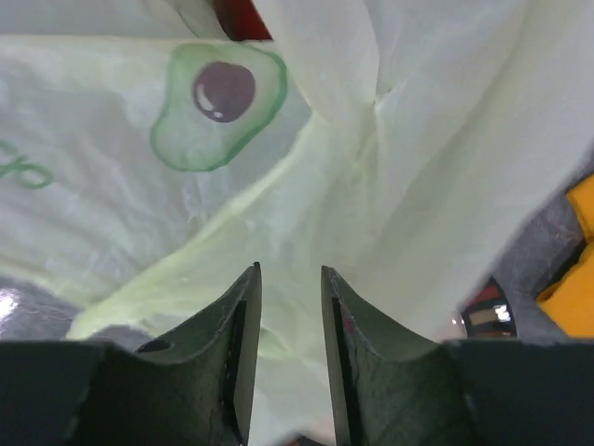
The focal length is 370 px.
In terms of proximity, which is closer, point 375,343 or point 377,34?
point 375,343

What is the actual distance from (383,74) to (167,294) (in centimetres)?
21.4

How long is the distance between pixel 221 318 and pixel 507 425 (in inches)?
2.80

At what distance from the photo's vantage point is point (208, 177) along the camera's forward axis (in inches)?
10.23

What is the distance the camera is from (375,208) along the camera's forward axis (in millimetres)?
256

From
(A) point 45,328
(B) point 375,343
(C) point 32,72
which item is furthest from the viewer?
(A) point 45,328

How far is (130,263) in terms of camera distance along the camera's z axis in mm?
262

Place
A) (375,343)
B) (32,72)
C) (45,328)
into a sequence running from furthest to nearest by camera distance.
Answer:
(45,328) → (32,72) → (375,343)

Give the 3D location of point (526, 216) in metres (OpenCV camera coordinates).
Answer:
(0.175, -0.005, 0.276)

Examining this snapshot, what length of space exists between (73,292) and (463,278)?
285 millimetres

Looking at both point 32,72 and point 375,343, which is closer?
point 375,343

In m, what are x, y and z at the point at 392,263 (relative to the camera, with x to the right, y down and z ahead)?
(0.067, 0.029, 0.257)

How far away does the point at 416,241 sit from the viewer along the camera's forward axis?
10.34 inches

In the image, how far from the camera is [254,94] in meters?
0.251

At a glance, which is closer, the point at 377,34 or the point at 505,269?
the point at 377,34

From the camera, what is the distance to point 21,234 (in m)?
0.250

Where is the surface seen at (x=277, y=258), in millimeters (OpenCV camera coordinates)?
(-13, 25, 250)

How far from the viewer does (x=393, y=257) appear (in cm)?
25.9

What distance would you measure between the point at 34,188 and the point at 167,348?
0.243 m

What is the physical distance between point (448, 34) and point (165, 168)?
214mm

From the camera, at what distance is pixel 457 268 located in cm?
26.4

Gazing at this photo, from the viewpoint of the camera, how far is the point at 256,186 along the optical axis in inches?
10.12

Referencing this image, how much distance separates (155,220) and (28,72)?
0.399ft
